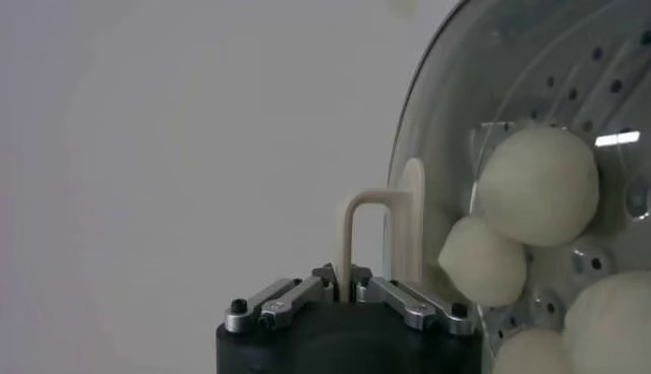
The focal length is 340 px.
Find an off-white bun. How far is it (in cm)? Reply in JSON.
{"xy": [539, 179], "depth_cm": 19.2}
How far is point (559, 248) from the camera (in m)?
0.23
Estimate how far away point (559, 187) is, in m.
0.19
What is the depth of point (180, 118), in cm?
50.1
